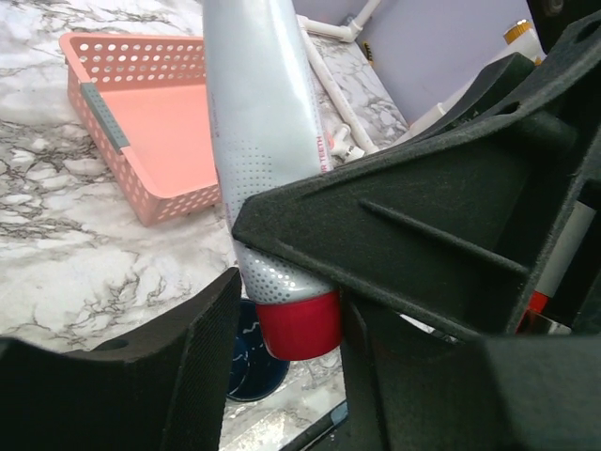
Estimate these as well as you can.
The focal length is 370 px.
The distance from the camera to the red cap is 11 cm.
